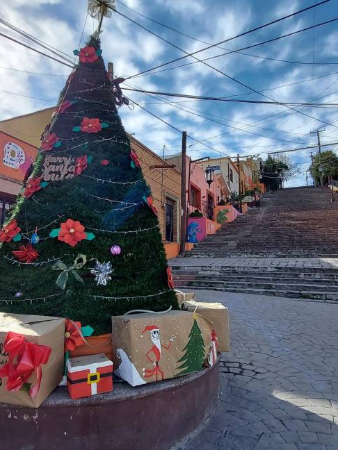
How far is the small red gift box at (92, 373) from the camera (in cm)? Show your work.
Edges: (66, 375), (112, 375)
Real size ≈ 29.2 cm
Apparent size = 112 − 66 = 46 px
Focal length ≈ 310 px
Distance from the camera = focal length × real size ÷ apparent size = 310 × 29.2 ÷ 46 = 196.8 cm
